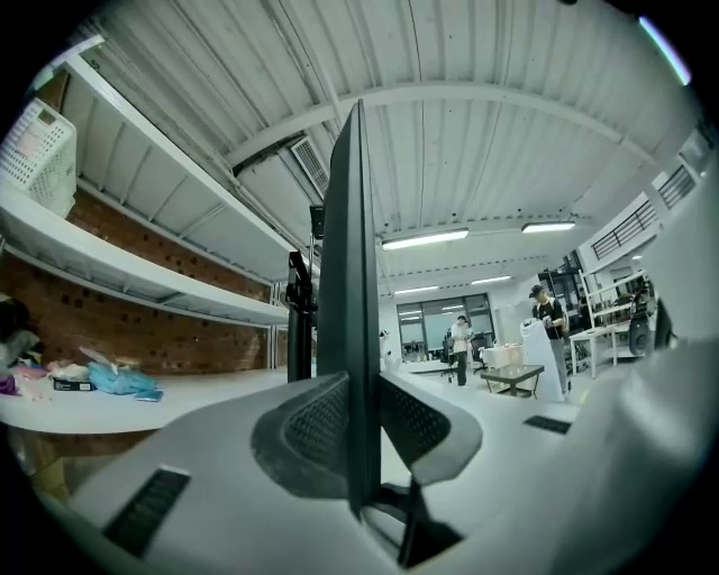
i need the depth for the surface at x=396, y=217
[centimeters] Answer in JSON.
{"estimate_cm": 227.0}
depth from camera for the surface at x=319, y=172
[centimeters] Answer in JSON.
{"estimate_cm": 131.7}
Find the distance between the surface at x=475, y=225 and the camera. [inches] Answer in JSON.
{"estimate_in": 88.8}
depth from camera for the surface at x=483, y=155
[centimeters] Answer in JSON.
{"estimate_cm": 125.8}
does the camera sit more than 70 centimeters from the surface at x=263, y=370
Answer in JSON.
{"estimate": true}
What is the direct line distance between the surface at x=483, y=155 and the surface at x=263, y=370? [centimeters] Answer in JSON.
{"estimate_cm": 300.8}
